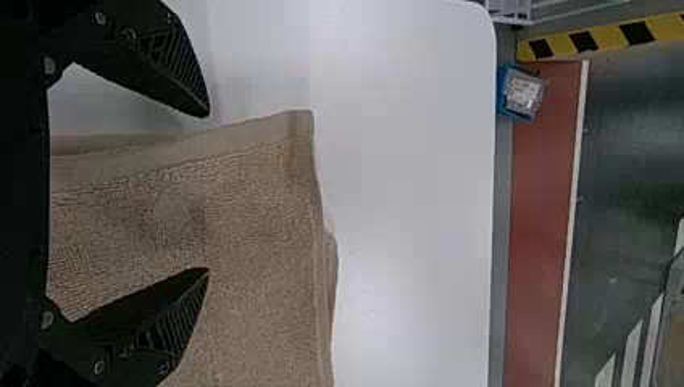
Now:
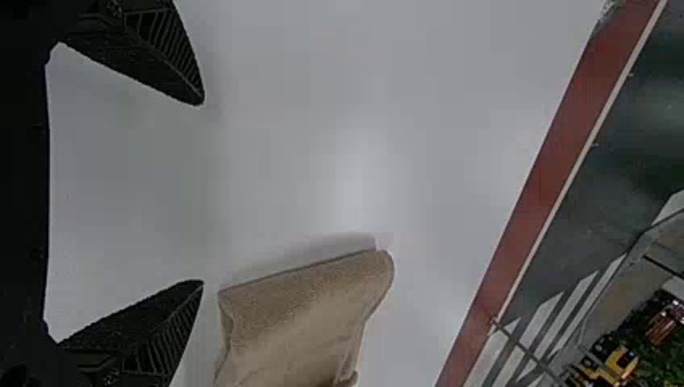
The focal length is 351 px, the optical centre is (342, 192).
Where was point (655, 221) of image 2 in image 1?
[676, 250]
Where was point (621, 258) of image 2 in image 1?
[660, 299]
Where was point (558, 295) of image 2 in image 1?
[611, 359]
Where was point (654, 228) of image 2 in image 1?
[678, 258]
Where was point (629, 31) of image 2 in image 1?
[567, 95]
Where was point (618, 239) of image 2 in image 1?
[647, 279]
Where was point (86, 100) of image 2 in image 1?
out of view
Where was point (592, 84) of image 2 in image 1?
[554, 146]
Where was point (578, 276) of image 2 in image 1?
[623, 333]
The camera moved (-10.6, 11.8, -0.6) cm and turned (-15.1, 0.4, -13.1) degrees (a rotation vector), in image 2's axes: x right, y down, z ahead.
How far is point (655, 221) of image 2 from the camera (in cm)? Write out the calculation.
In image 1: (676, 250)
Lens distortion: small
Corrected for the turn = (676, 250) rotated by (15.1, -0.4, 13.1) degrees = (649, 229)
Disparity in y = 229 − 221 = 8 px, too small to triangulate
Depth ≈ 538.7 cm
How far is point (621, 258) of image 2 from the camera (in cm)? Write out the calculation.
In image 1: (660, 299)
Lens distortion: small
Corrected for the turn = (660, 299) rotated by (15.1, -0.4, 13.1) degrees = (615, 267)
Disparity in y = 267 − 258 = 9 px, too small to triangulate
Depth ≈ 533.8 cm
